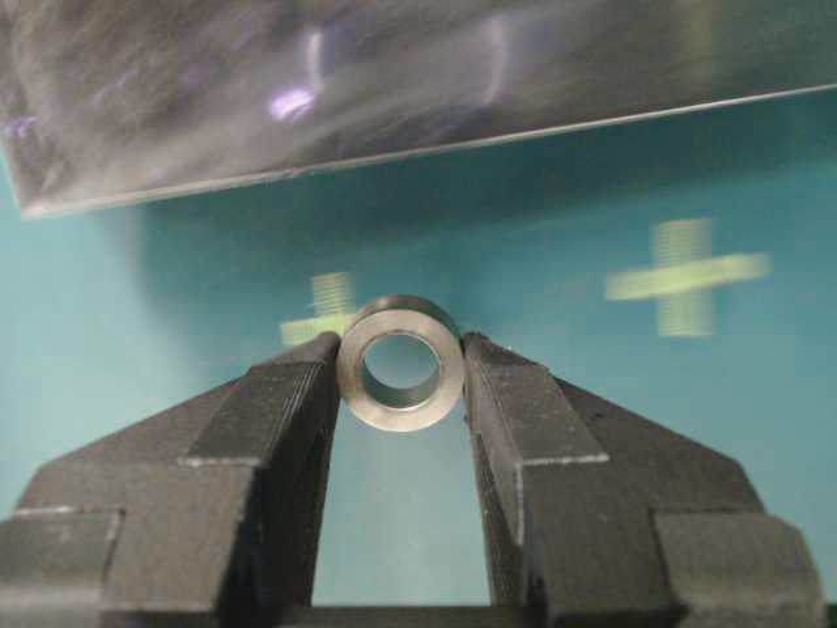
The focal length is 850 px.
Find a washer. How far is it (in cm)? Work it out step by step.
Pixel: (390, 408)
Endpoints: (400, 295), (400, 431)
Size in pixels = 431 - 295 = 136 px
True size ≈ 2.6 cm
Distance from the camera = focal length · true size / size in pixels = 850 · 2.6 / 136 = 16.2 cm
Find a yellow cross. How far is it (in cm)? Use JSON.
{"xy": [684, 275], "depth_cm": 17.8}
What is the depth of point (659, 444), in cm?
9.5
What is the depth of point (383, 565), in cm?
19.9
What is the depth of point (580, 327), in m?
0.181
